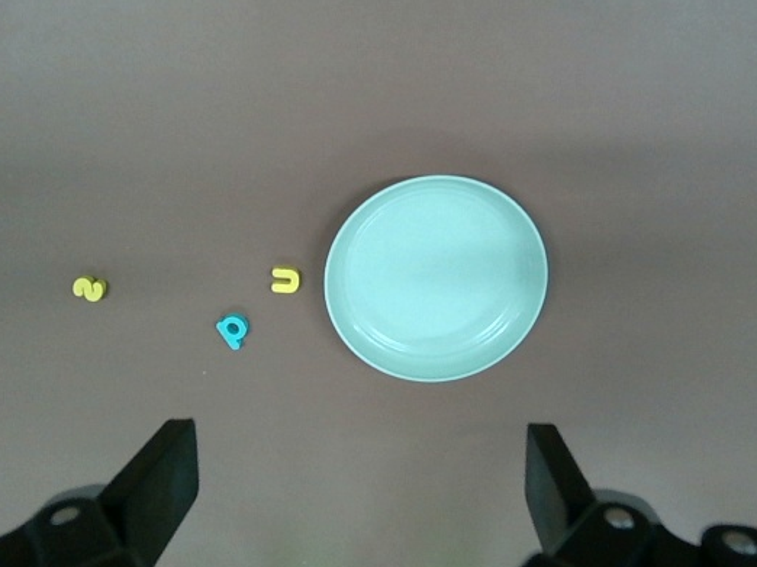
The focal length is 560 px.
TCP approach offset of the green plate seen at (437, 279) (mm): 353
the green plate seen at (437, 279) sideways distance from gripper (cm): right 4.5
